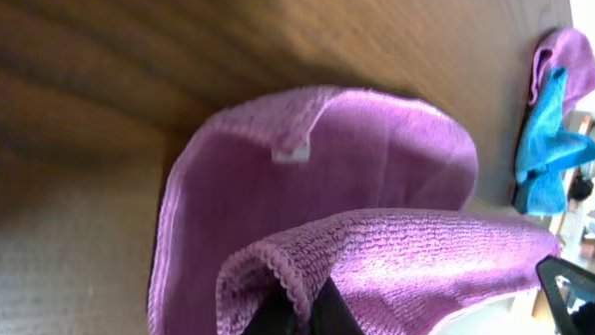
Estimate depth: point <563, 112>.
50.7cm
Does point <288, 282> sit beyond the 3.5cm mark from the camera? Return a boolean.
True
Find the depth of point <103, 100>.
9.7cm
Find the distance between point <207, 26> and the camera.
11.3cm
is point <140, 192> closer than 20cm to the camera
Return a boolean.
True
